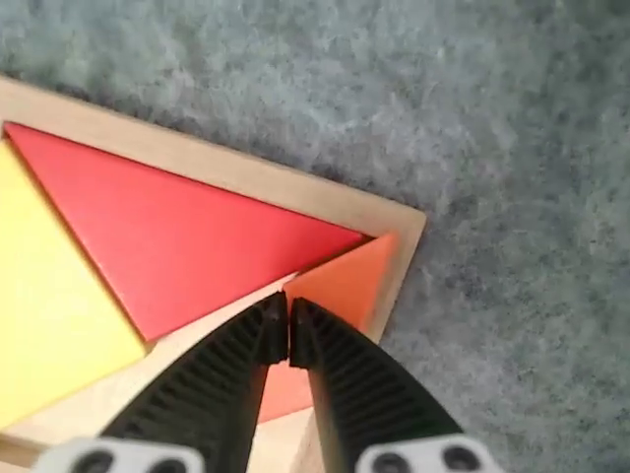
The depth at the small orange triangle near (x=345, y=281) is 121mm.
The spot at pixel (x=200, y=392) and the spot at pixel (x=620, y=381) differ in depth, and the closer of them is the spot at pixel (x=200, y=392).
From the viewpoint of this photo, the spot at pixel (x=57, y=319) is 127mm away.
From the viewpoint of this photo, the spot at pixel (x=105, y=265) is 124mm away.
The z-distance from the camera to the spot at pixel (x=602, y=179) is 125mm.
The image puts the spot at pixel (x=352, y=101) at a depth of 121mm.
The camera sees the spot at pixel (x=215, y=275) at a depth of 124mm.
